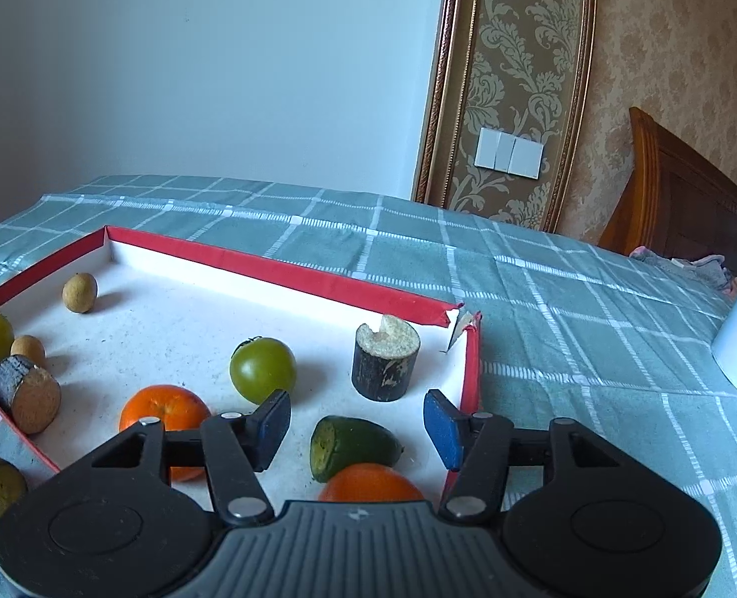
(1) For the upright dark-barked cane stub near (385, 362) and the round orange tangerine near (372, 483), which is farther from the camera?
Solution: The upright dark-barked cane stub
(2) what is distance of the shallow red cardboard tray near (281, 269) to the camera
Solution: 0.25 m
(3) How much distance separates the camera from the green tomato near (261, 369)?
Solution: 0.17 m
(4) How do the point at (608, 466) and the point at (575, 373) compare, which is closer to the camera?
Solution: The point at (608, 466)
